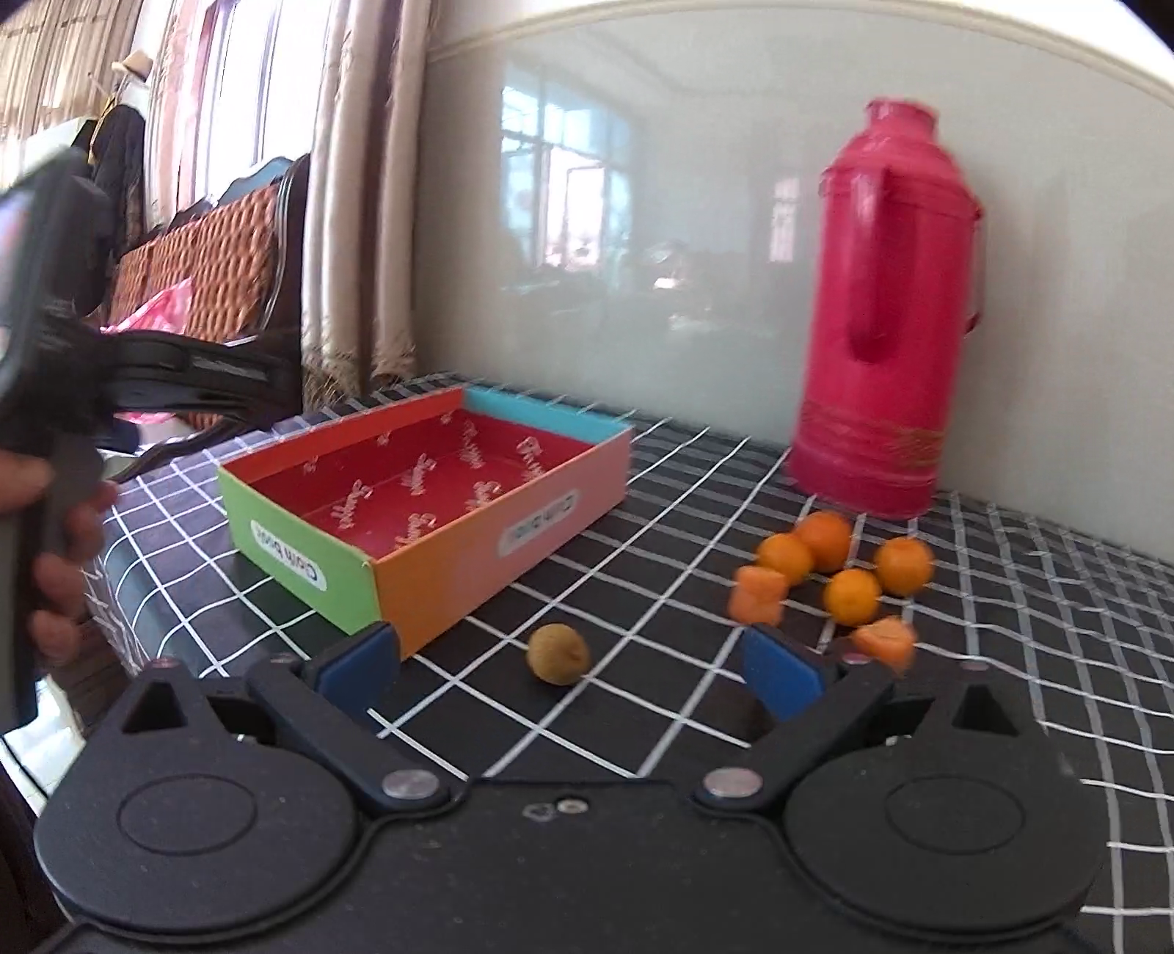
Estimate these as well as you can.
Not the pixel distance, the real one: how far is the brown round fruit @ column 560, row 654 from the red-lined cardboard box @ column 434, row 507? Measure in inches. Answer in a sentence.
The actual distance between the brown round fruit and the red-lined cardboard box is close to 7.3 inches.
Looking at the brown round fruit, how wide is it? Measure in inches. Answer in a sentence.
Width-wise, the brown round fruit comes in at 1.0 inches.
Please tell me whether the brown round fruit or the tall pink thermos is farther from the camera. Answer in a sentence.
In terms of distance to the camera, between the brown round fruit and the tall pink thermos the larger belongs to the tall pink thermos.
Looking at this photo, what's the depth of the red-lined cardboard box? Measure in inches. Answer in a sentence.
The camera's distance to the red-lined cardboard box comes out to 14.6 inches.
